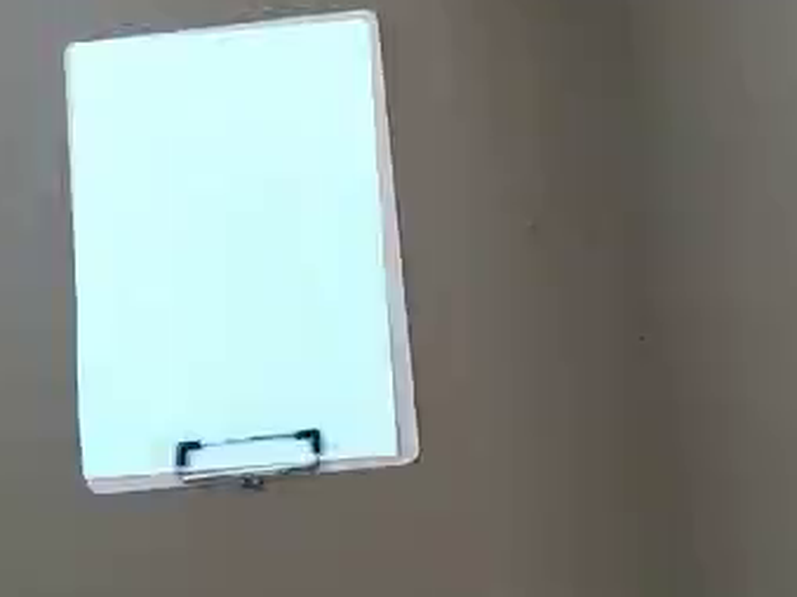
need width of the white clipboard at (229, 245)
220 mm.
